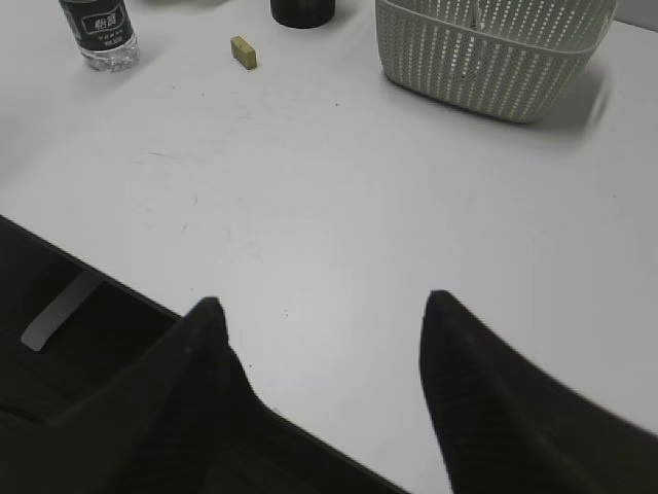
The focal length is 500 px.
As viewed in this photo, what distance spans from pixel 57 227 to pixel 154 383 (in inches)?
15.47

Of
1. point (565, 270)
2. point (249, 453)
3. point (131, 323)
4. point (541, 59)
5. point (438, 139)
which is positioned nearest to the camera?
point (565, 270)

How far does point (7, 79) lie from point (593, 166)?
590 mm

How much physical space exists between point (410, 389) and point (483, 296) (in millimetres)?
92

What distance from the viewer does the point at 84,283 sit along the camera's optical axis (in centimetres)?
115.6

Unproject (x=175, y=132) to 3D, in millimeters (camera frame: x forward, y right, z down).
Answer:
(487, -150, -92)

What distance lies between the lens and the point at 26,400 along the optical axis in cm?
102.3

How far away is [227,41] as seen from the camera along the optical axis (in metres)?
0.574

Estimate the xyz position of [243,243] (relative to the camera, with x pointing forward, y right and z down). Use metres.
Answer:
(0.408, -0.071, 0.013)

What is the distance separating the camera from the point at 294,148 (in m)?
0.473

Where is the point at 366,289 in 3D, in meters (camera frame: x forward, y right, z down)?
(0.382, 0.027, 0.047)

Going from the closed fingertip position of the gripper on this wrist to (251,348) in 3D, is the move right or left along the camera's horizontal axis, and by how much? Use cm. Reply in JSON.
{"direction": "left", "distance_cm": 5.5}

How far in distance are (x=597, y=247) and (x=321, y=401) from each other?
0.249 m

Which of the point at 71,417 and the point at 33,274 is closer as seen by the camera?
the point at 71,417

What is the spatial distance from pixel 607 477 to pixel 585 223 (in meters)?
0.404

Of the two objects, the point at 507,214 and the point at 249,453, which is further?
the point at 249,453

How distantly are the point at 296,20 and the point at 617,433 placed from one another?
23.09 inches

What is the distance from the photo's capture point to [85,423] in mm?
71

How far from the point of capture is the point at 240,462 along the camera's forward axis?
99.5cm

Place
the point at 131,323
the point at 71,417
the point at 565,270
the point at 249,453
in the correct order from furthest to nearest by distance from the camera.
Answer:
the point at 131,323 > the point at 249,453 > the point at 565,270 > the point at 71,417

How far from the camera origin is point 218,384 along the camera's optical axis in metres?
0.111

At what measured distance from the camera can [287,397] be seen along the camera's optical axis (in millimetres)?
334

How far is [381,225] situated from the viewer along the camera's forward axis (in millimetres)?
418

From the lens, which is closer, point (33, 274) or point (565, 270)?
point (565, 270)

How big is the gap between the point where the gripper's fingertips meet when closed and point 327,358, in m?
0.238

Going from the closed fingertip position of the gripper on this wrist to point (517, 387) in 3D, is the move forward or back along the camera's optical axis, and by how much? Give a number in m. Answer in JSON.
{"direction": "back", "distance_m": 0.042}

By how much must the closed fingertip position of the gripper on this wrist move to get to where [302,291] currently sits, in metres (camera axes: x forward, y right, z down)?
(0.260, -0.020, 0.023)
